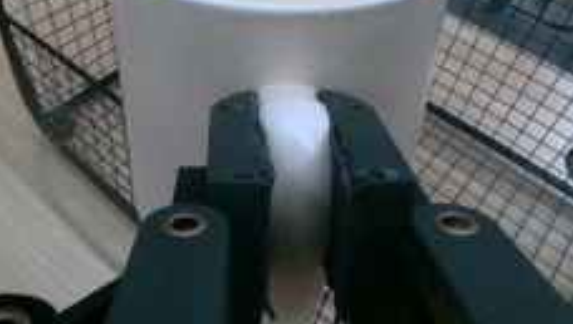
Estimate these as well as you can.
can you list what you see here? a white mug, dark gripper jaws, black wire mesh and a light wood-look surface.
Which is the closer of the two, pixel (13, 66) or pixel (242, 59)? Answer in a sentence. Depth-wise, of pixel (13, 66) and pixel (242, 59), the nearer is pixel (242, 59).
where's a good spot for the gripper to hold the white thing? by its handle
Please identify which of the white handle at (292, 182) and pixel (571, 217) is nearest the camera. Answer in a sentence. In the depth comparison of the white handle at (292, 182) and pixel (571, 217), the closer one is the white handle at (292, 182).
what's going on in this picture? a dark two-jaw gripper is holding a white mug by its handle, with black wire mesh around it.
